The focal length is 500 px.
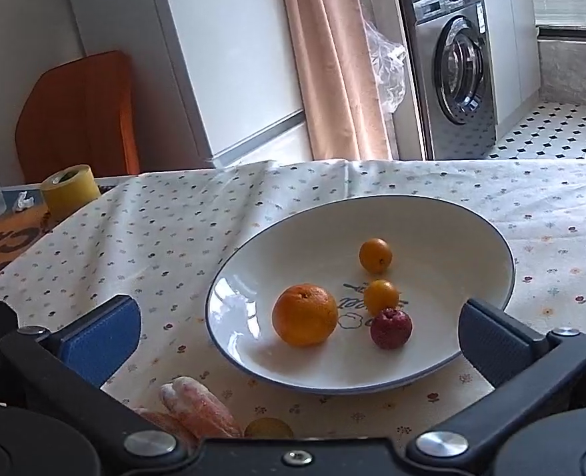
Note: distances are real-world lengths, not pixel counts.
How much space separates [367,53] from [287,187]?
92.9 cm

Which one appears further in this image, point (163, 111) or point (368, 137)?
point (368, 137)

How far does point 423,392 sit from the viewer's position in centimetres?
27.6

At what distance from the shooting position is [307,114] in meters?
1.325

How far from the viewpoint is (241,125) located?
119.1 cm

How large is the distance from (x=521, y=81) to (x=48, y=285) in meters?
2.439

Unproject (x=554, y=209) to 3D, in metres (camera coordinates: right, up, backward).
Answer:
(0.228, 0.020, -0.392)

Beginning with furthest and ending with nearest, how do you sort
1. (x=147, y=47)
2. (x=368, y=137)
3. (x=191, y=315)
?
(x=368, y=137) > (x=147, y=47) > (x=191, y=315)

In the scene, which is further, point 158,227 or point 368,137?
point 368,137

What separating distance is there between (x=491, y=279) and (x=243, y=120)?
0.976 metres

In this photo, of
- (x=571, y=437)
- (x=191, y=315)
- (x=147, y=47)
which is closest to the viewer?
(x=571, y=437)

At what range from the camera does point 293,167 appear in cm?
57.4

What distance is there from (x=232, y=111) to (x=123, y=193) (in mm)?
591

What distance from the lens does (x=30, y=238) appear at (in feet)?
2.000

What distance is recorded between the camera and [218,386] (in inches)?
12.49

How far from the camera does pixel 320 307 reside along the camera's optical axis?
313mm

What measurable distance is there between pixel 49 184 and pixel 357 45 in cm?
95.9

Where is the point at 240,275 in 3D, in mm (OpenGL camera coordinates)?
(-39, -28, -372)

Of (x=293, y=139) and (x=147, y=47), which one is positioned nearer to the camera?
(x=147, y=47)

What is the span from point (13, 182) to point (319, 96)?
0.935 meters

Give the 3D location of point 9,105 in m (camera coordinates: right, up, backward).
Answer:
(-0.833, 0.367, -1.245)

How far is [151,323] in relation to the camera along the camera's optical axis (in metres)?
0.394

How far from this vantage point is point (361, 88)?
1.350 metres
